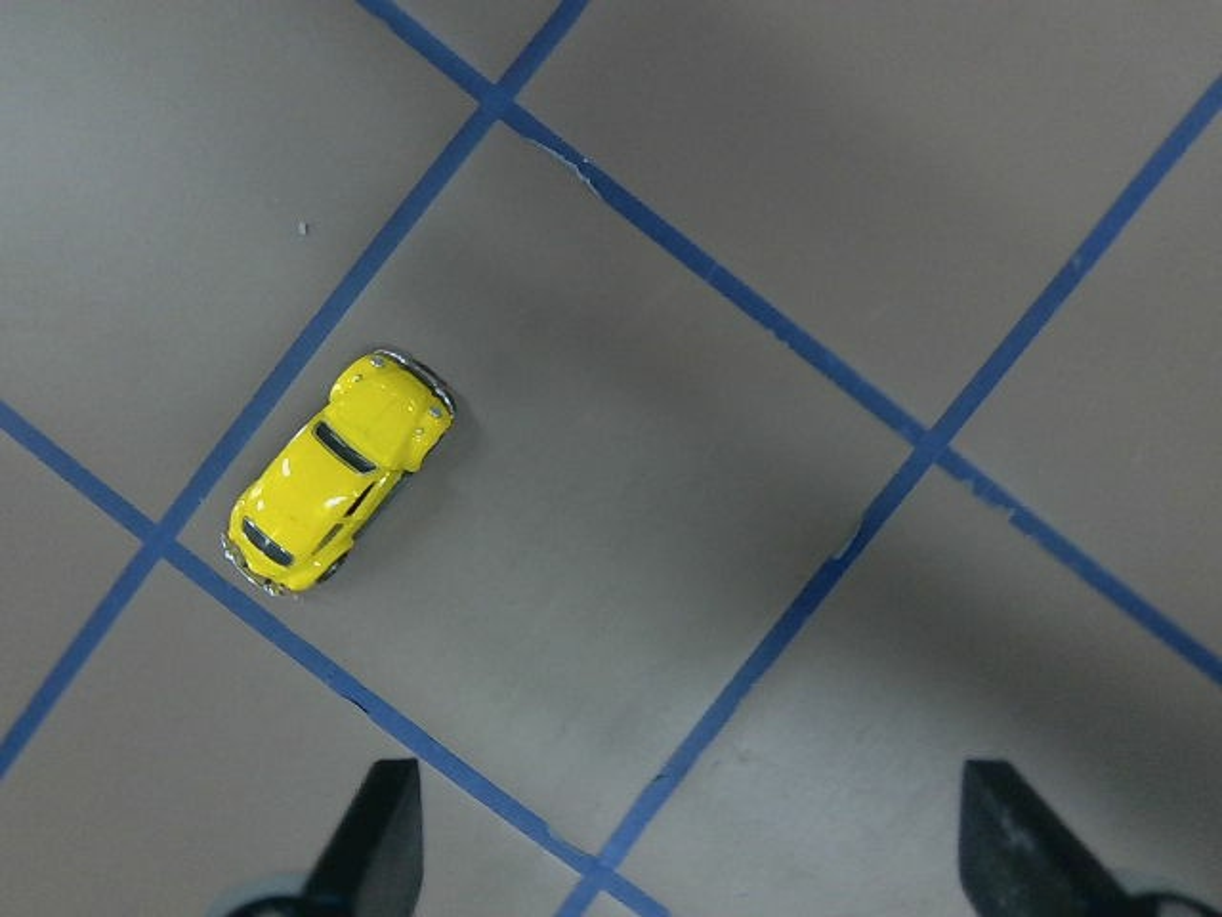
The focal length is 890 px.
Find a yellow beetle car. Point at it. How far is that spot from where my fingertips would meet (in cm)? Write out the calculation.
Where the fingertips would meet: at (684, 779), depth ≈ 16.0 cm
Yellow beetle car: at (294, 524), depth ≈ 34.8 cm
Ahead = object depth − fingertip depth = 34.8 − 16.0 = 18.8 cm
Right of the fingertips ≈ -13.8 cm
Down from the fingertips ≈ -3.3 cm
Distance = √(ahead² + right² + down²) = √(18.8² + (-13.8)² + (-3.3)²) = 23.6 cm
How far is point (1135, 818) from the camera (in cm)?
39.1
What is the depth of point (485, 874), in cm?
39.2
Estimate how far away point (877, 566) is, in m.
0.386
